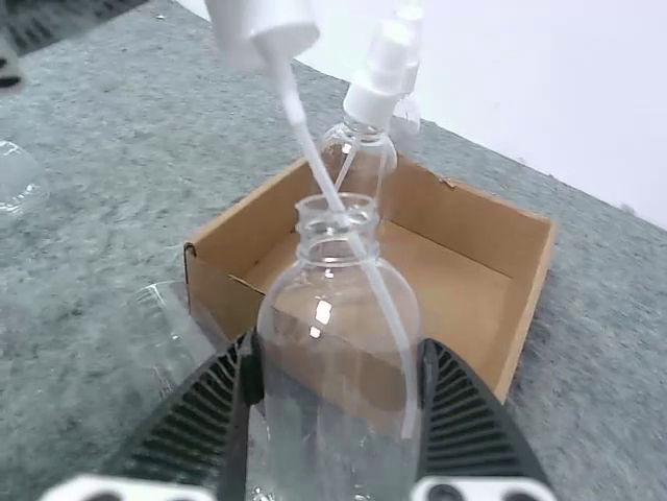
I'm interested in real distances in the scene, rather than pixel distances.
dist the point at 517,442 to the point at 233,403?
approx. 5.8 centimeters
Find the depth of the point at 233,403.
approx. 10.3 centimeters
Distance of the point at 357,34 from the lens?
approx. 49.8 centimeters
